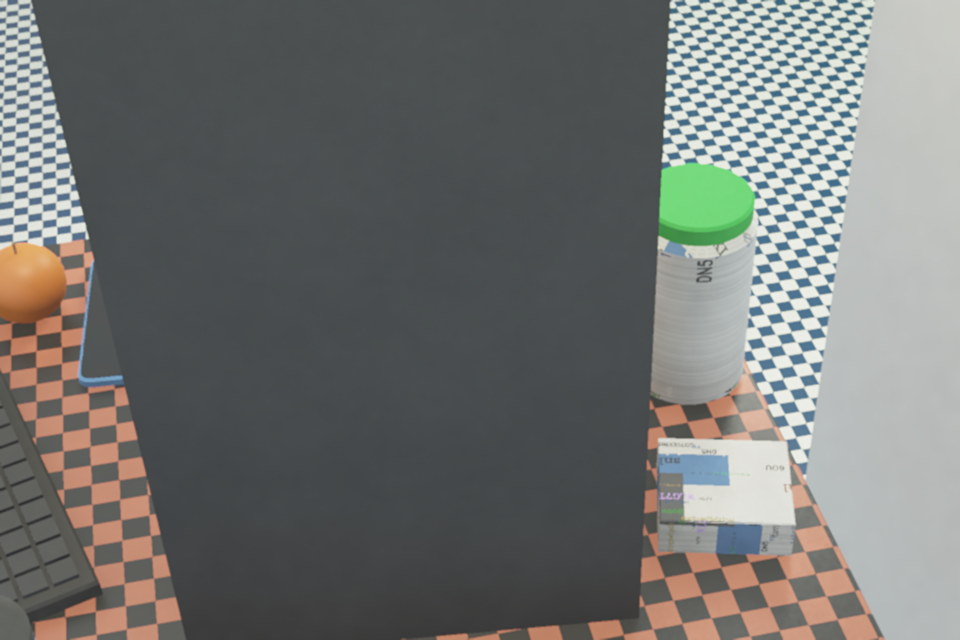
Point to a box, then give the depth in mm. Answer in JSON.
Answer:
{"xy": [724, 497], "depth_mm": 988}

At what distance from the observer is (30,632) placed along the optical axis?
84.6cm

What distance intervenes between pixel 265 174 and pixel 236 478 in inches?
7.79

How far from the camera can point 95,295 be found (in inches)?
46.86

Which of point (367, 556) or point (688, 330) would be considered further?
point (688, 330)

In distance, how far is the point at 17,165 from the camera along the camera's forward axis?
267.1 centimetres

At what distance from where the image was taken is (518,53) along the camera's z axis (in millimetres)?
695

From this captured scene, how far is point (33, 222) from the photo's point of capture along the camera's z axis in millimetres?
2550

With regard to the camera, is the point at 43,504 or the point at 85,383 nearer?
the point at 43,504

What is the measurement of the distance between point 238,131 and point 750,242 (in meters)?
0.41

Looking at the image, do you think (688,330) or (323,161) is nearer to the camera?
(323,161)

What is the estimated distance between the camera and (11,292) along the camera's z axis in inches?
45.05

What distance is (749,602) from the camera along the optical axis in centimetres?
96.3

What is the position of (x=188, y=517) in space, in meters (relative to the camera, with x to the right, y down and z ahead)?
(-0.158, 0.107, 0.866)

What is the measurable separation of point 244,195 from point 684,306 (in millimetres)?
385

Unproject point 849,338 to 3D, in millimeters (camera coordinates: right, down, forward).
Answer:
(335, 17, 1454)

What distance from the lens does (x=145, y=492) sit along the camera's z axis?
104.8 centimetres

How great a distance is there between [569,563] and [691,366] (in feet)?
0.66
